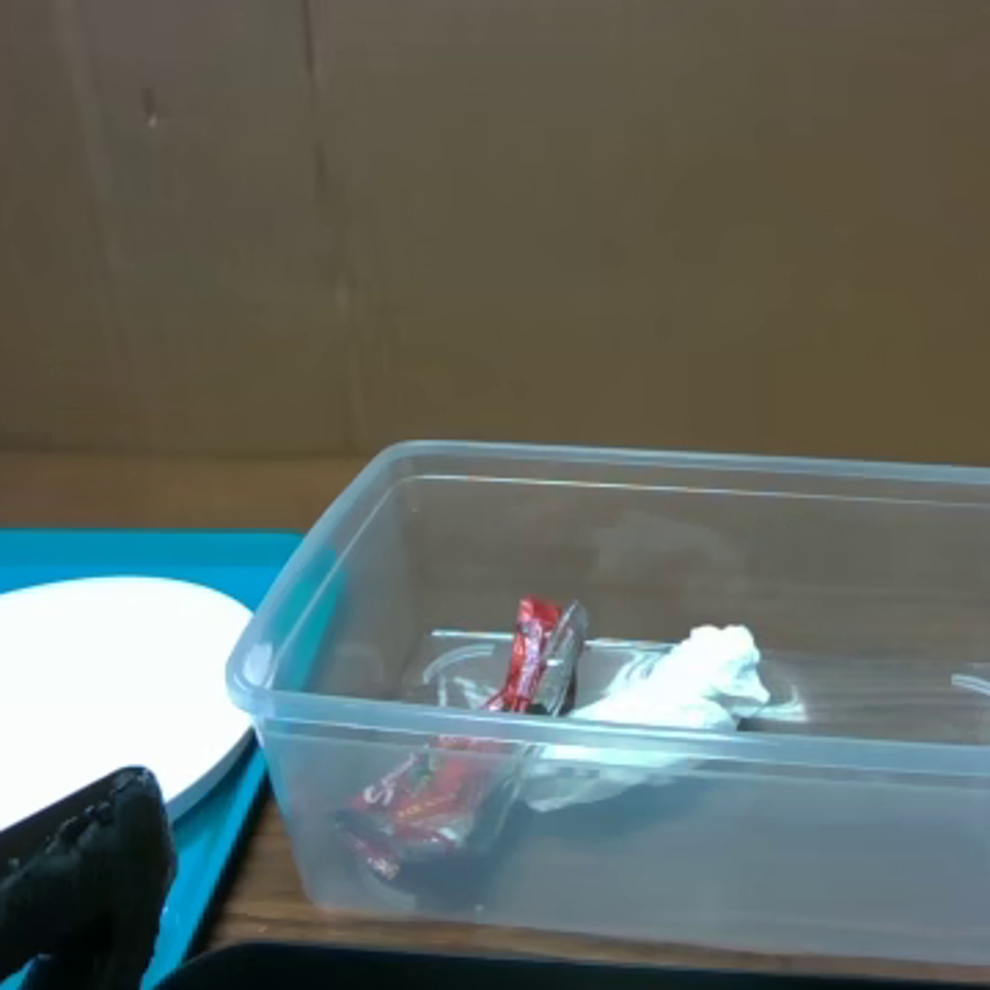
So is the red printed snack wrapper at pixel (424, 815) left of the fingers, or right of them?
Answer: Left, I think.
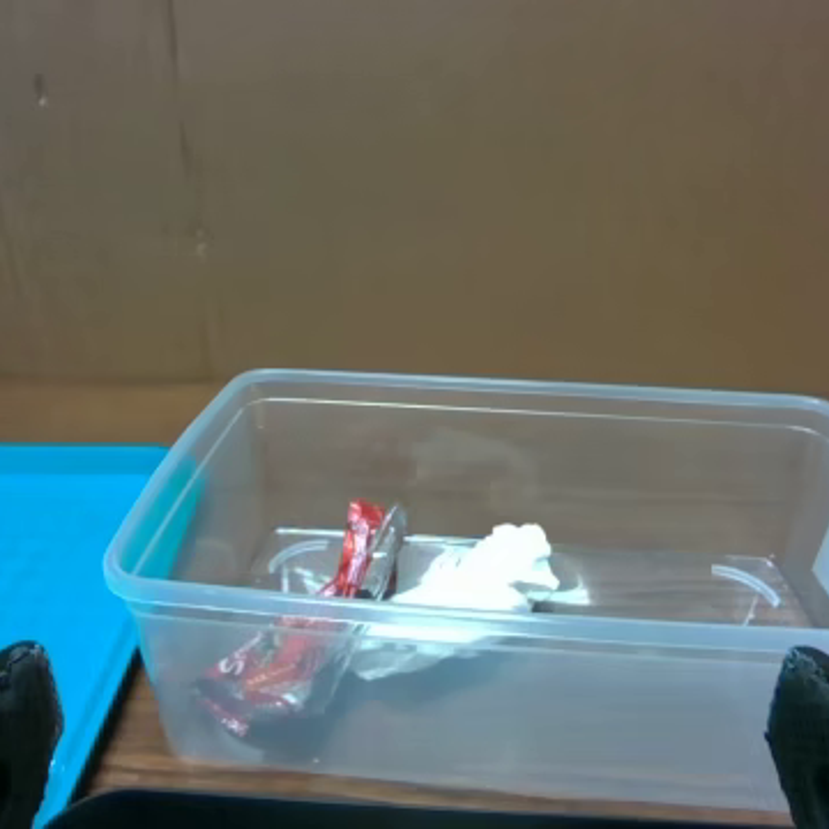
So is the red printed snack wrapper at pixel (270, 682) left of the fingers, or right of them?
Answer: Left, I think.
